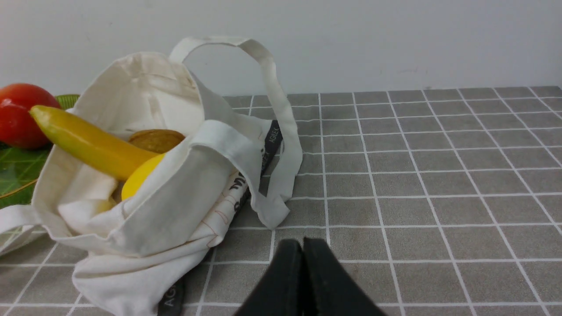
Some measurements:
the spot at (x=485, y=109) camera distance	18.2 inches
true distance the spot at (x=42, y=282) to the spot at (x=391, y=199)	11.9 inches
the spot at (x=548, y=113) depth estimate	17.4 inches
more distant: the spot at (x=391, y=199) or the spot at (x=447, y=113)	the spot at (x=447, y=113)
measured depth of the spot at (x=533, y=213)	12.9 inches
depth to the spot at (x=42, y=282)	12.8 inches
